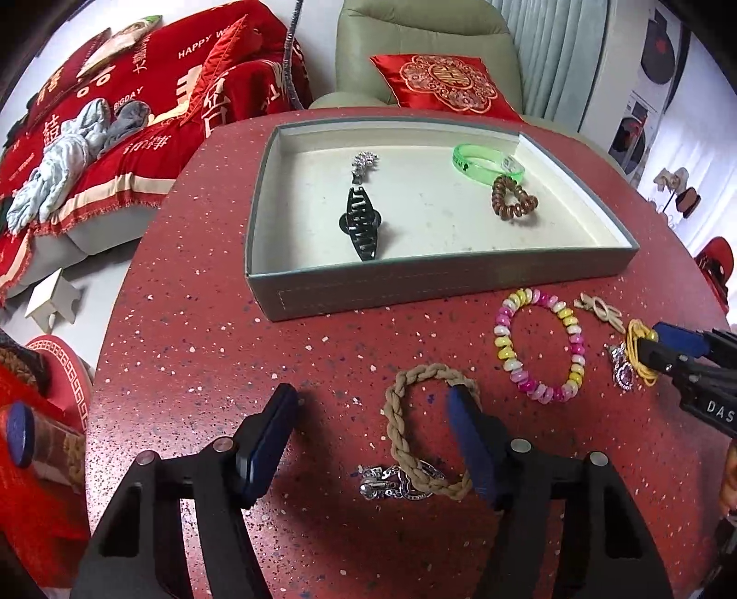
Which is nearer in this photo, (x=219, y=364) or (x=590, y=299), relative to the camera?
(x=219, y=364)

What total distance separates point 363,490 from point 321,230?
15.5cm

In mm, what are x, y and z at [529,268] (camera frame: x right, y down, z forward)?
(92, -28, 147)

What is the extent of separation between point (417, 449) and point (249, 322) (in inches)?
4.24

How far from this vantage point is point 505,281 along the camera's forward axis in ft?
0.506

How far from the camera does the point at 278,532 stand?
91 millimetres

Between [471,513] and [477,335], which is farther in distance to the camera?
[477,335]

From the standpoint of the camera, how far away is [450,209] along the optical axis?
201 mm

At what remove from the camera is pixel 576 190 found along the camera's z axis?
0.703 feet

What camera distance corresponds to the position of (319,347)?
0.140m

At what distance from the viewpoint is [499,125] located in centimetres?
37.2

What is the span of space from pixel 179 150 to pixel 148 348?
77.4cm

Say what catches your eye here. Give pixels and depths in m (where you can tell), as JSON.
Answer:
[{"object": "silver clip", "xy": [392, 482], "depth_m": 0.102}, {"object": "red stool", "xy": [60, 369]}, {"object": "green bangle", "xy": [486, 159]}, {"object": "silver hairpin", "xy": [364, 164], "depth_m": 0.225}, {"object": "beige braided bracelet", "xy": [406, 415]}, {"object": "brown coil tie", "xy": [514, 198]}]

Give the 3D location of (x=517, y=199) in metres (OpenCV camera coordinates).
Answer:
(0.126, -0.100, 0.209)

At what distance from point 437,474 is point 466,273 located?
98mm

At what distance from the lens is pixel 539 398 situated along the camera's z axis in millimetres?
122

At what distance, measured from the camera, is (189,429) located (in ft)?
0.370

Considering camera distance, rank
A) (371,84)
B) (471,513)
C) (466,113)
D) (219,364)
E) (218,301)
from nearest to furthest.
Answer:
1. (471,513)
2. (219,364)
3. (218,301)
4. (466,113)
5. (371,84)
